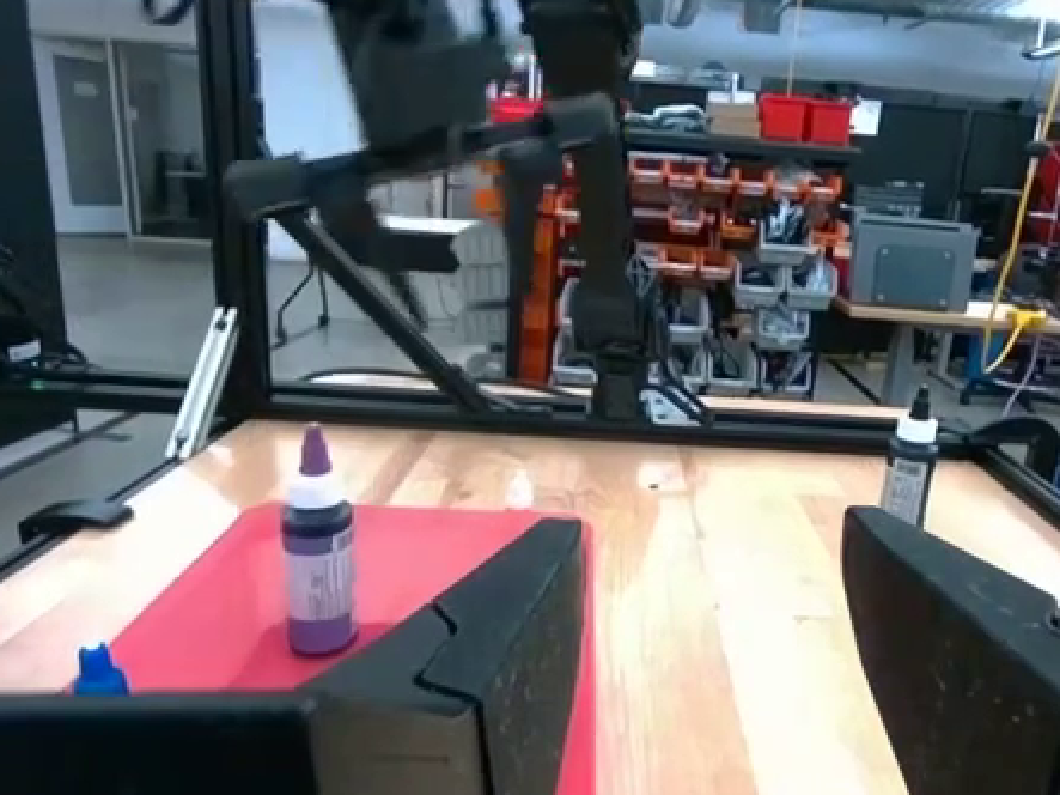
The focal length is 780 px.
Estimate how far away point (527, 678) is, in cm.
7.0
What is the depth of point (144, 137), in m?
3.906
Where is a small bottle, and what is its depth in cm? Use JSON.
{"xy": [317, 511], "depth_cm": 38.0}
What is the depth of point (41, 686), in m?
0.365
